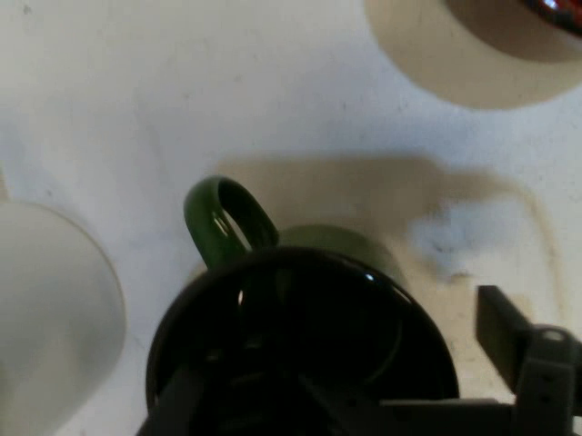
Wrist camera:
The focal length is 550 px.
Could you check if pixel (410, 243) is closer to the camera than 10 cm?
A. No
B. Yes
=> A
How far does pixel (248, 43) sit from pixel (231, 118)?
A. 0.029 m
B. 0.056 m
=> A
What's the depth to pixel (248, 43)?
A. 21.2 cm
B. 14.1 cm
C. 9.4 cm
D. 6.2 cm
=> A
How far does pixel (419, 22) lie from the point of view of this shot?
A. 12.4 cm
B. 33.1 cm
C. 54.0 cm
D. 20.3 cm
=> D
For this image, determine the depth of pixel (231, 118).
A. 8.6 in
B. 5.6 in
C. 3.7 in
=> A
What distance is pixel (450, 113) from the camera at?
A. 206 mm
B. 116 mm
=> A
